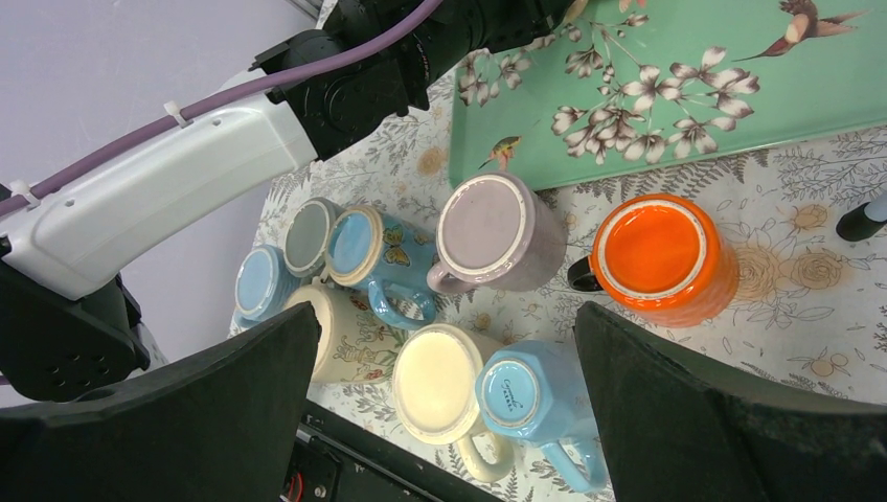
Prompt: Suppose a lens blur is added that grows stronger with distance from the camera. Which of the orange mug at (663, 266) or the beige mug at (359, 345) would be more blurred?
Response: The beige mug

Prompt: Which edge of the image, right or left, should be trimmed inward to remove the lilac mug at (500, 229) while keeping the orange mug at (663, 266)?
Response: Left

Prompt: For a person standing opposite the camera and facing it, which side of the orange mug at (663, 266) is the blue mug at (380, 250) on from their point of view, right or left?
Response: Right

Prompt: Suppose wrapping paper unrolled sideways across the frame reached the beige mug at (359, 345) first and the lilac mug at (500, 229) second. Which edge, left or right, did it start at?
Response: Left

